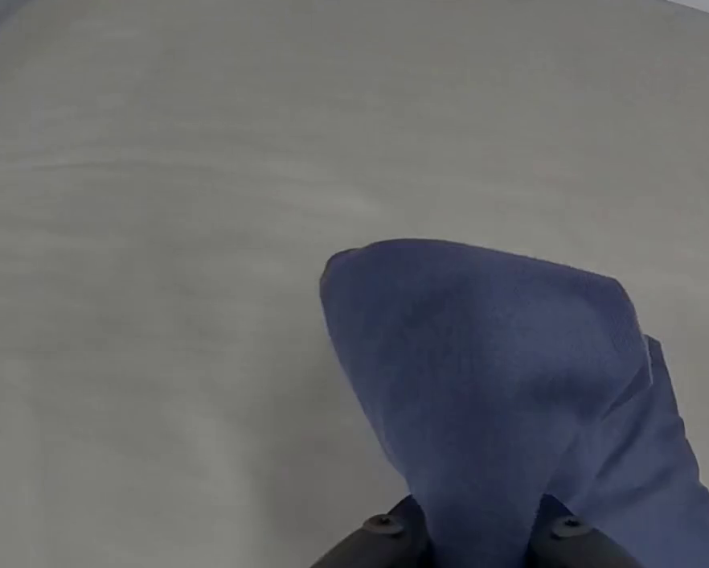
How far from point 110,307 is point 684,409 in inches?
14.18

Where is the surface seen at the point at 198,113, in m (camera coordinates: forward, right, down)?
(0.372, -0.141, -0.144)

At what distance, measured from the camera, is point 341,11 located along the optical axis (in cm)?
48.5

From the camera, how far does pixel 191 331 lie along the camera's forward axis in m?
0.260

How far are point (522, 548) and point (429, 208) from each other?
24.7 cm

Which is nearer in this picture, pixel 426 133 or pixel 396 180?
pixel 396 180

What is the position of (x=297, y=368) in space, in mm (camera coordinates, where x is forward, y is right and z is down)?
(245, -32, 45)

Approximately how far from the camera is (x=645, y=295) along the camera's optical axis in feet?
0.849

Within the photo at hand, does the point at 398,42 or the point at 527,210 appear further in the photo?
the point at 398,42

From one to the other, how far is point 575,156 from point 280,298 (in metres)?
0.256

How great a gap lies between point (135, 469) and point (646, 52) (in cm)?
69.5

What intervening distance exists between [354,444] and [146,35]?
52.0 centimetres

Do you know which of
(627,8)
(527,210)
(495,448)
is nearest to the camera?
(495,448)

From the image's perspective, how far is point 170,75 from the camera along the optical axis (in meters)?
0.413

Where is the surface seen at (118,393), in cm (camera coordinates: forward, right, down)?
(24.1, -13.8, 5.9)

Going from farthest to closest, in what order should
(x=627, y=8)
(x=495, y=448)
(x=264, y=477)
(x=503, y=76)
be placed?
(x=627, y=8) → (x=503, y=76) → (x=264, y=477) → (x=495, y=448)

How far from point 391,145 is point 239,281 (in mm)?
155

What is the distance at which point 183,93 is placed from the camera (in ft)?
1.285

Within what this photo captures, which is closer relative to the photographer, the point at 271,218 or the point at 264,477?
the point at 264,477

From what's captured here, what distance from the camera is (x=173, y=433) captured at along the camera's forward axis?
228 millimetres

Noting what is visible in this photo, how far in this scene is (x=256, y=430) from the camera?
227 millimetres

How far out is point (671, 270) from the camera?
0.884 ft

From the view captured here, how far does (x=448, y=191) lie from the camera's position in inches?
12.27
